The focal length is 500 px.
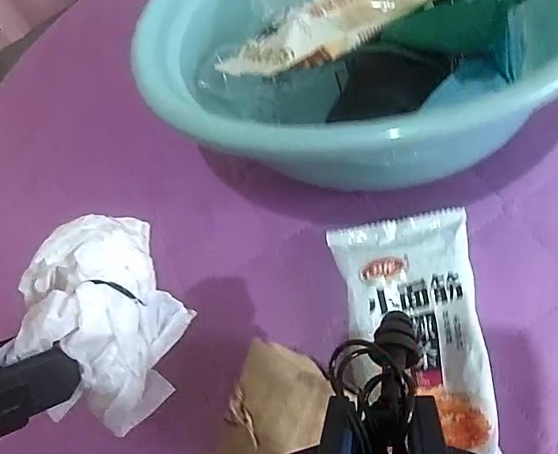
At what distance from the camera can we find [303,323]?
0.251 m

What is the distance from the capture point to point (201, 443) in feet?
0.777

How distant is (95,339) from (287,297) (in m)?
0.136

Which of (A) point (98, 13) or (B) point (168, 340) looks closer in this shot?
(B) point (168, 340)

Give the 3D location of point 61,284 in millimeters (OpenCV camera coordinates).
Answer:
(-69, 16, 144)

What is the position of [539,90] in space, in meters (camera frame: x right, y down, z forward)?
(0.097, -0.055, 0.166)

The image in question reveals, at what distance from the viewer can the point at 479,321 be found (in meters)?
0.219

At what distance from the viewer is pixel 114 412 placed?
0.150 metres

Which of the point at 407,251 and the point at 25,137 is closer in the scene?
the point at 407,251

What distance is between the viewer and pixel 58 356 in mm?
137

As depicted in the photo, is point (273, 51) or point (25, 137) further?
point (25, 137)

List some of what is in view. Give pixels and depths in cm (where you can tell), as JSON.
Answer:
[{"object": "tangled black earphones", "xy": [383, 378], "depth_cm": 11.4}, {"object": "teal basin", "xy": [375, 161]}]

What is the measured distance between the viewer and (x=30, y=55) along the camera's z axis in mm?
484

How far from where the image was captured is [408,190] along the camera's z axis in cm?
26.9

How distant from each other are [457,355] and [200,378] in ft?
0.442

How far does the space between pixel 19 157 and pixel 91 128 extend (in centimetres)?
8.2

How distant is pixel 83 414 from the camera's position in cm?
26.7

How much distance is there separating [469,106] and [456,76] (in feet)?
0.358
